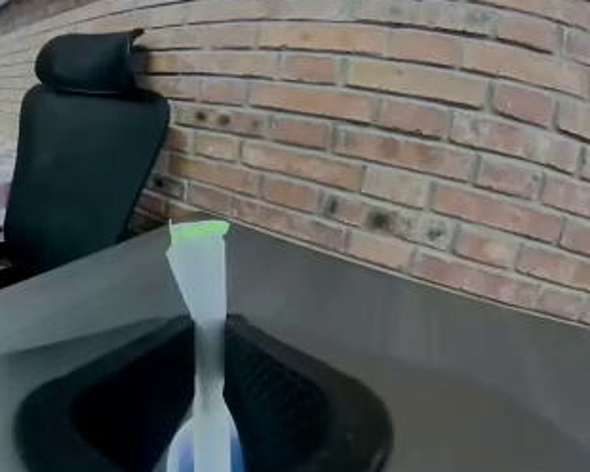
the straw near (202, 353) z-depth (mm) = 111
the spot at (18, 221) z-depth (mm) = 531
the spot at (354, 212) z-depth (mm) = 505
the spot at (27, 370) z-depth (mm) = 178
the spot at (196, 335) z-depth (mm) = 108
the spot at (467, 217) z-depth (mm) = 457
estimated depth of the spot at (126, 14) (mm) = 492
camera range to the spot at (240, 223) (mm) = 578
